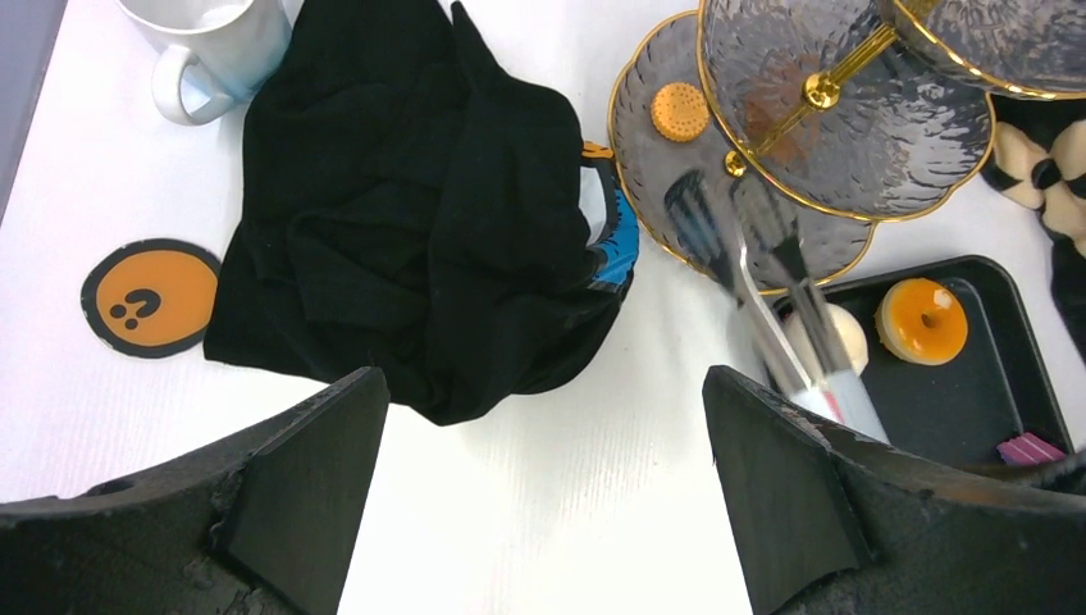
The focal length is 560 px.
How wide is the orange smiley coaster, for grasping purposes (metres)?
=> Maybe 0.082 m.
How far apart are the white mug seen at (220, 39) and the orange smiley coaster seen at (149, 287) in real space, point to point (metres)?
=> Just about 0.171 m.
